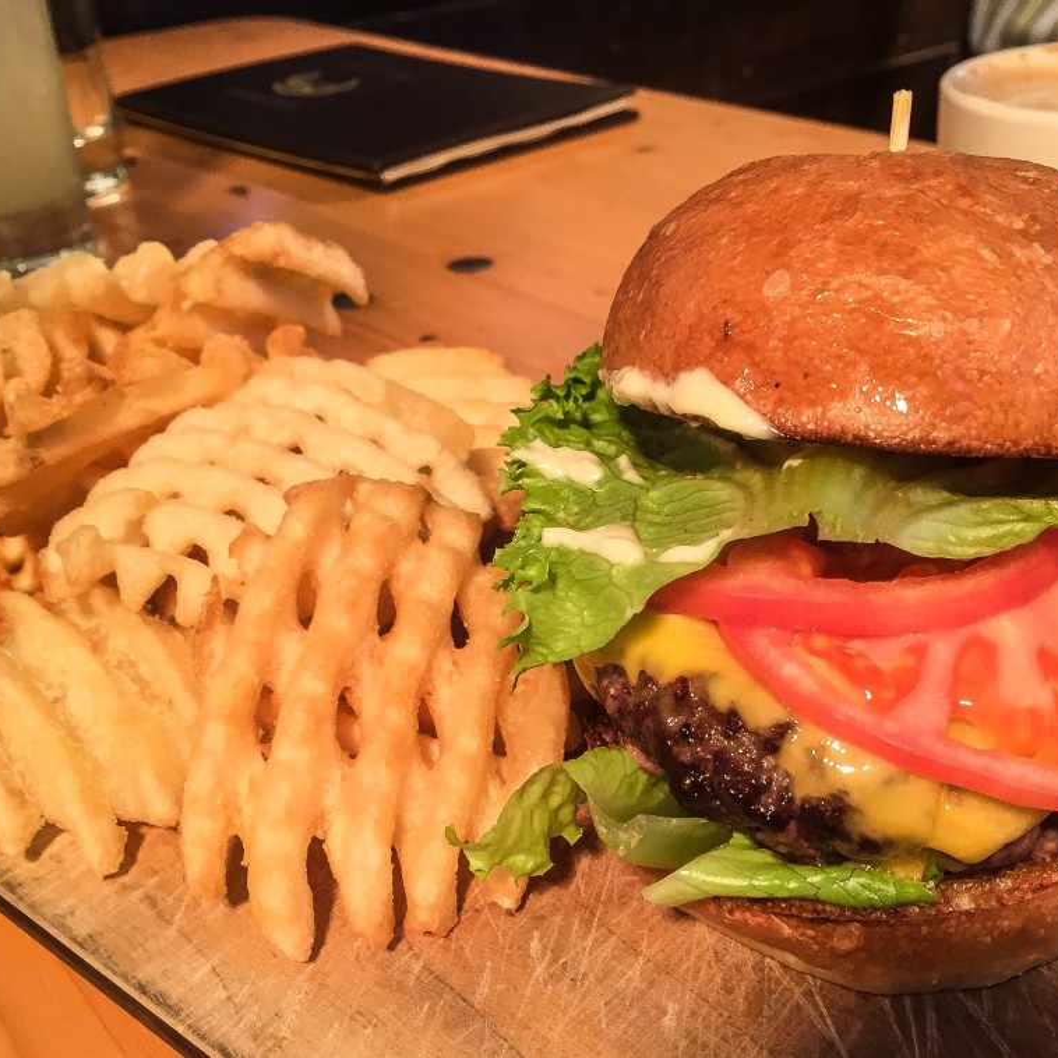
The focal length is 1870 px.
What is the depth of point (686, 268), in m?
0.327
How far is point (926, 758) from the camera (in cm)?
30.1
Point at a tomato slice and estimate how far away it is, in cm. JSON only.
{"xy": [1053, 688], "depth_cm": 31.0}
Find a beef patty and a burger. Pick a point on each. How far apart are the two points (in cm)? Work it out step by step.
Beef patty: at (762, 785), depth ≈ 31.1 cm
Burger: at (895, 570), depth ≈ 32.8 cm
Gap across the image ≈ 4.3 cm
Depth gap = 32.8 - 31.1 = 1.7 cm
Total distance = √(gap across the image² + depth gap²) = √(4.3² + 1.7²) = 4.6 cm
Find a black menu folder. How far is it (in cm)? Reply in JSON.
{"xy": [374, 109], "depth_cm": 76.1}
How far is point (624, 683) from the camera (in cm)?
33.0
